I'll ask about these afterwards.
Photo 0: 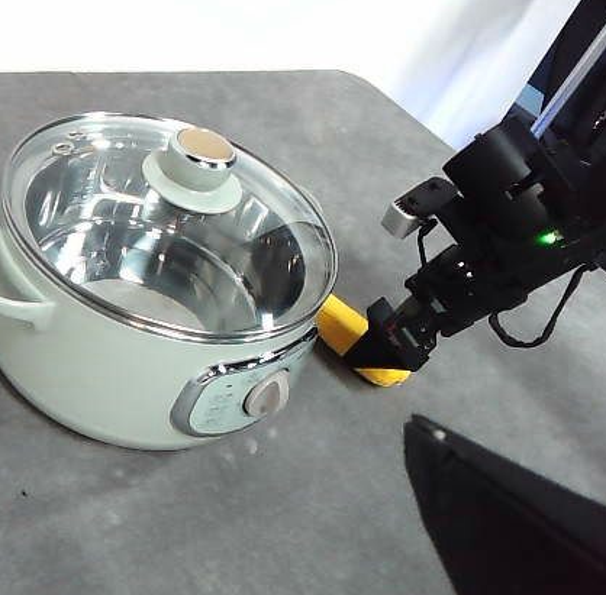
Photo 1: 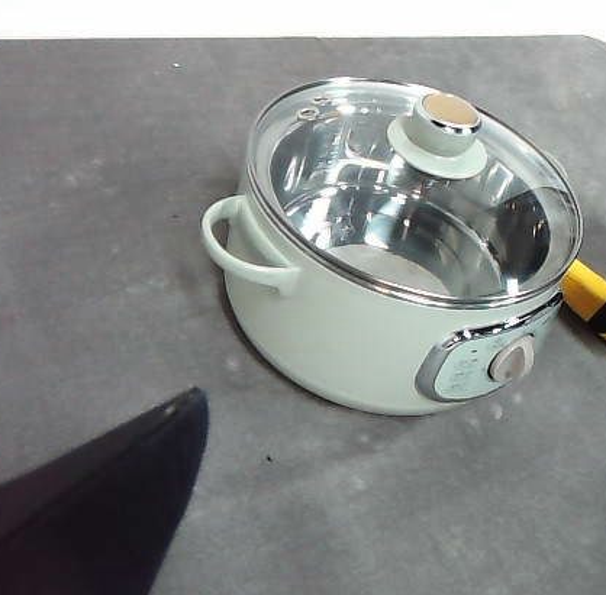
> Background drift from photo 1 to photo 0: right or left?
left
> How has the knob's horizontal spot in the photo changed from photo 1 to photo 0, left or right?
left
